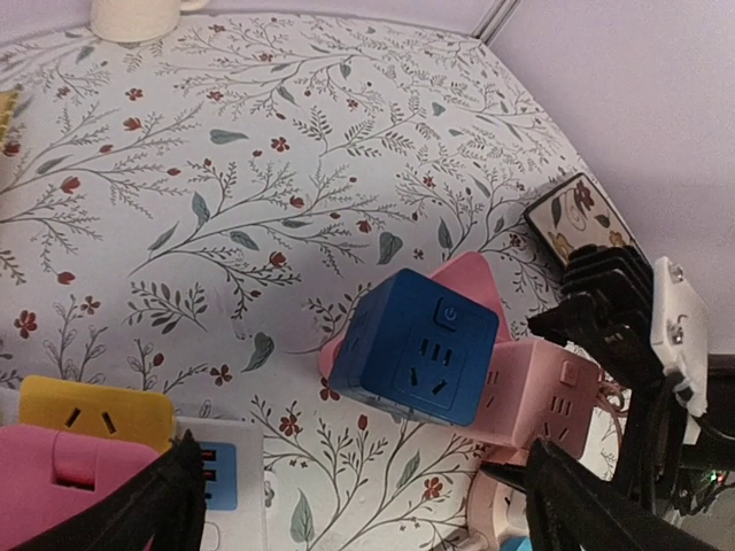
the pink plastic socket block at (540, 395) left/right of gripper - Right
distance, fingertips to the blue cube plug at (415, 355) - 7.7 centimetres
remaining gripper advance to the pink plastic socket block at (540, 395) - 7.4 centimetres
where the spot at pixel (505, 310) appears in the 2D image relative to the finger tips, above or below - Above
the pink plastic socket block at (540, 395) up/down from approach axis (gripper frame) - Down 4.9 centimetres
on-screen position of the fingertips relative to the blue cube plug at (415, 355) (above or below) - Below
